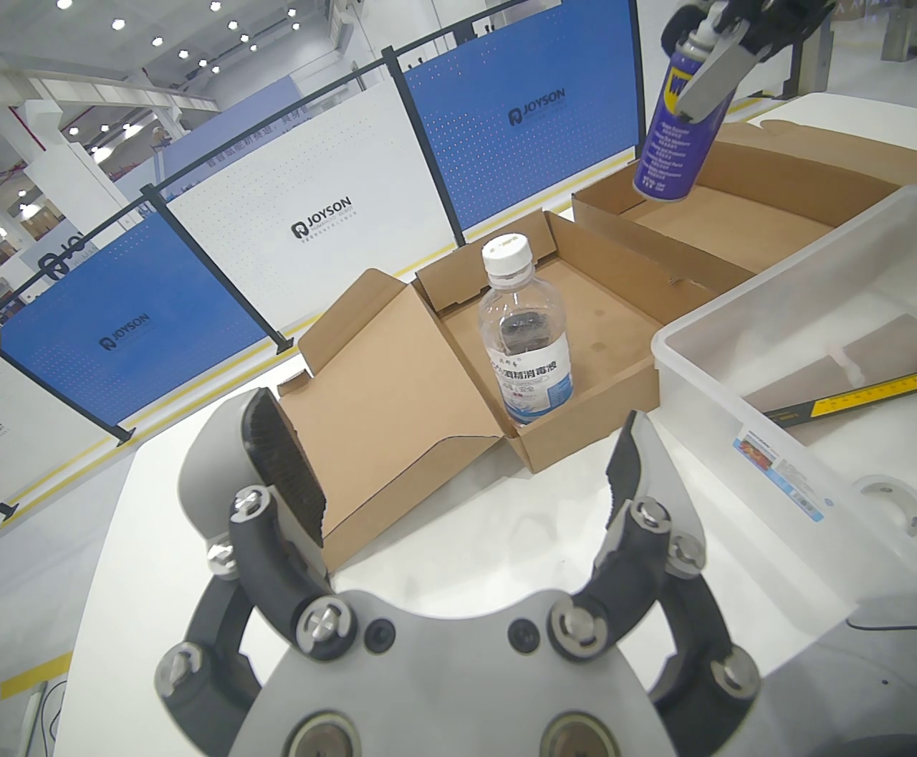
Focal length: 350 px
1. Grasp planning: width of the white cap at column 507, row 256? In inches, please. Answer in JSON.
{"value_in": 1.2}
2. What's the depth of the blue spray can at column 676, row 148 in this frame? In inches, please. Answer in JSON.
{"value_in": 8.6}
